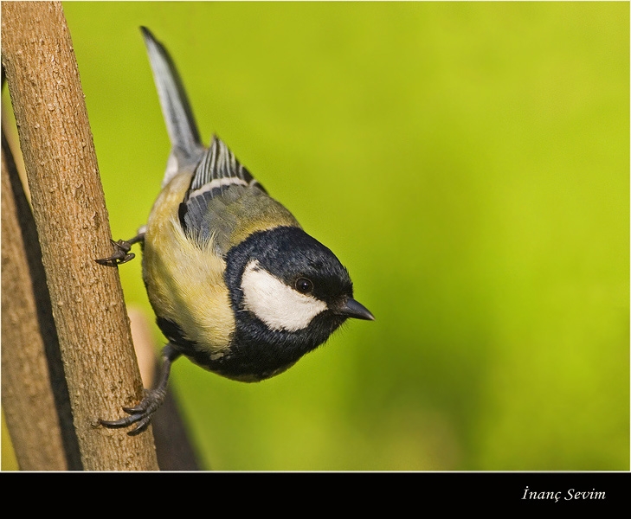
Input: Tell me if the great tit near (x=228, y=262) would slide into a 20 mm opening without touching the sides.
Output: no
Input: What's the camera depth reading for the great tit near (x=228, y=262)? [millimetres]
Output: The depth is 272 mm.
